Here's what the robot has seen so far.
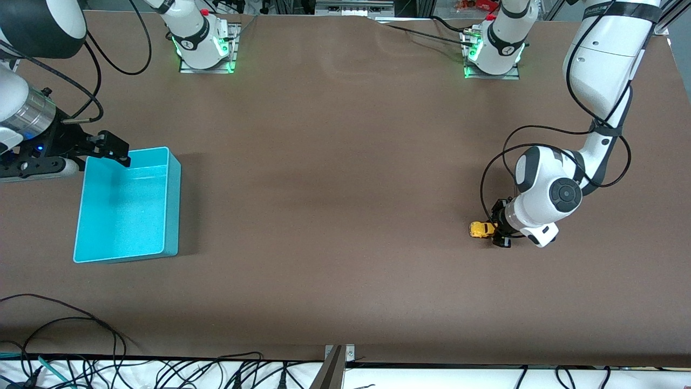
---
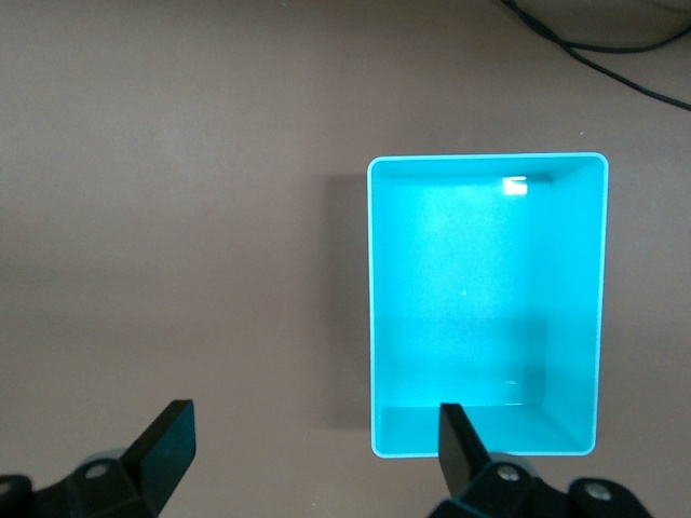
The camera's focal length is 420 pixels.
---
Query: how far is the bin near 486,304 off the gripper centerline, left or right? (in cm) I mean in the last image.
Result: Best guess: 19.0 cm to the right.
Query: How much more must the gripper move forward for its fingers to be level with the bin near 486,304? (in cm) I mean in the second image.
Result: Estimated 36.4 cm.
